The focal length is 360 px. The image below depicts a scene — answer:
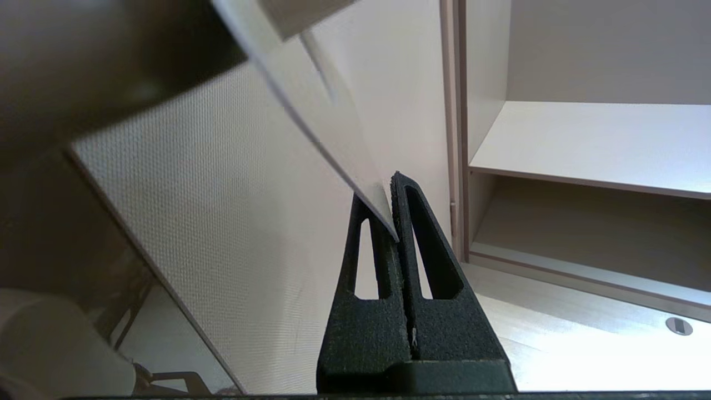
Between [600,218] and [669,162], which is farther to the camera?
[600,218]

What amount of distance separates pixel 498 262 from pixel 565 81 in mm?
612

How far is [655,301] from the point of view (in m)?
0.959

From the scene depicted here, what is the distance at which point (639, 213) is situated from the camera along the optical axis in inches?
45.75

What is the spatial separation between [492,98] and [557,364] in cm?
76.0

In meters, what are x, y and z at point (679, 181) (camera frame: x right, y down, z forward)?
(0.740, -0.050, 0.809)

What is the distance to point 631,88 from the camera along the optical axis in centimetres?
105.8

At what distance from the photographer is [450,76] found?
83.9 cm

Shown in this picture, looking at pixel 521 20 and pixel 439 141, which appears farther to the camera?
pixel 521 20

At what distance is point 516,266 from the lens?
1102 millimetres

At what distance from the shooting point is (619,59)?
3.384 ft

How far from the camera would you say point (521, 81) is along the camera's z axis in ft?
3.905

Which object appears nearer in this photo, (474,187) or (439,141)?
(439,141)

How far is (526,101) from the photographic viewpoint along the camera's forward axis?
1217 millimetres

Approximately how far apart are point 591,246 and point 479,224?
0.333m

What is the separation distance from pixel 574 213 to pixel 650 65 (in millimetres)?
476

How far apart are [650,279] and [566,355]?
13.09 inches

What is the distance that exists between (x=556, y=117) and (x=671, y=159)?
12.91 inches

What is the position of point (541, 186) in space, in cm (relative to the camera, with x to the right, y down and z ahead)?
(68.2, -6.2, 130.6)

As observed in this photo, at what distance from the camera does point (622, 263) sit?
103.1 cm

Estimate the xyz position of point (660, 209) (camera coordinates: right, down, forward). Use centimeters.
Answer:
(100.1, 1.9, 116.2)
